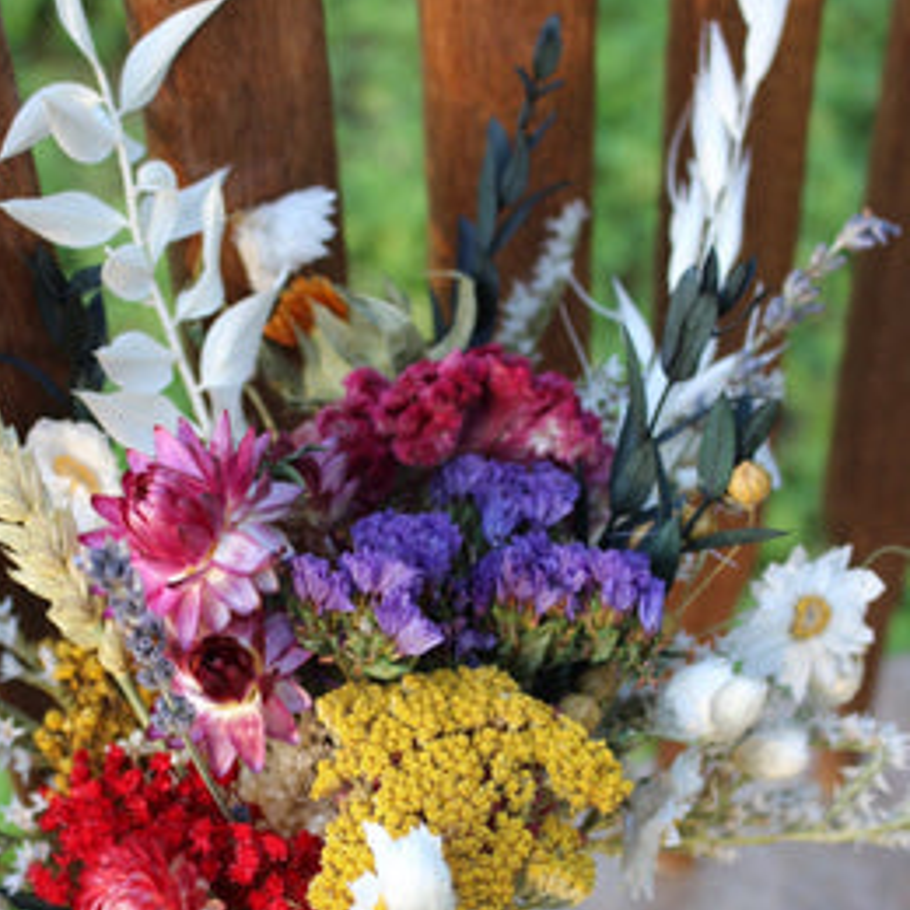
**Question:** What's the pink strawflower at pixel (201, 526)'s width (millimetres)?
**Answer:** approximately 37 millimetres

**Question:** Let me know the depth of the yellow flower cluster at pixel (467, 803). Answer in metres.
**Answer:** approximately 0.418 metres

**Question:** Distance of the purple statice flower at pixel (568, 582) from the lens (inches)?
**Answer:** approximately 16.7 inches

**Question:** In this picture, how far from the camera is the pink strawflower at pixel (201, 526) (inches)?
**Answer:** approximately 16.2 inches

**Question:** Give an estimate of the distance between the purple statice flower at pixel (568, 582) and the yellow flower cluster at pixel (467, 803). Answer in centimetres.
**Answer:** approximately 4.5 centimetres

